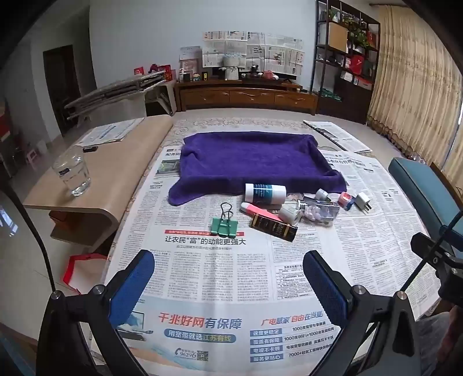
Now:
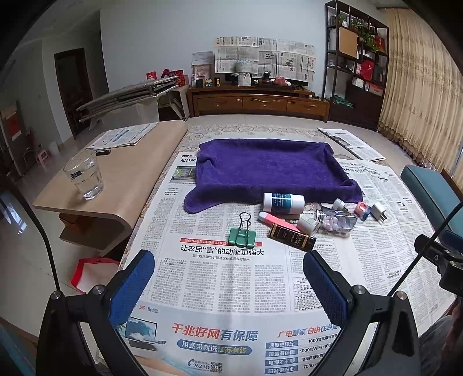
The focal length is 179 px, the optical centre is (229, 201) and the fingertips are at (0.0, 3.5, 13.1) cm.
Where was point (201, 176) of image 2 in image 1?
[184, 169]
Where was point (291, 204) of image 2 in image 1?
[272, 194]
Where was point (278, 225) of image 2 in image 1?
[259, 215]
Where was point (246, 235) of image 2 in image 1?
[228, 225]
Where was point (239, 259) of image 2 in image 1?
[222, 249]
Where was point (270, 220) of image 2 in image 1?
[252, 210]
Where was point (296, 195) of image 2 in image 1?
[277, 185]
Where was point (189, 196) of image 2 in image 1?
[173, 189]
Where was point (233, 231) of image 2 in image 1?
[215, 222]
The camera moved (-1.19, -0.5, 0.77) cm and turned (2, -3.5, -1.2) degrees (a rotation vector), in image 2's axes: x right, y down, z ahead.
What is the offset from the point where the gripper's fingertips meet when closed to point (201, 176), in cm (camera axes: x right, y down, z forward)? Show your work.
Same point in image 1: (184, 169)
Lens distortion: small
Corrected for the turn = (184, 169) rotated by (-2, 3.5, 1.2) degrees = (196, 175)
Shift in x = 196 - 201 = -5 px, too small to triangulate
Depth: about 36.0 cm
Right of the camera = (x - centre x) * depth / focal length = (201 - 229) * 36.0 / 179 = -5.6 cm
Down from the camera = (y - centre y) * depth / focal length = (176 - 201) * 36.0 / 179 = -5.0 cm
Offset = (right, down, depth) - fingertips = (-5.6, -5.0, 36.0) - (0.0, 3.5, 13.1) = (-5.6, -8.5, 22.9) cm
Would the fingertips close on that exact spot? no
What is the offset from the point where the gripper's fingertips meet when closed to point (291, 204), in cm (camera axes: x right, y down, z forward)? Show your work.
Same point in image 1: (272, 194)
Lens distortion: small
Corrected for the turn = (272, 194) rotated by (-2, 3.5, 1.2) degrees = (284, 201)
Shift in x = 284 - 291 = -7 px, too small to triangulate
Depth: about 29.9 cm
Right of the camera: about 10.9 cm
Down from the camera: about 0.6 cm
Offset = (right, down, depth) - fingertips = (10.9, 0.6, 29.9) - (0.0, 3.5, 13.1) = (10.9, -2.9, 16.8) cm
Would the fingertips close on that exact spot? no
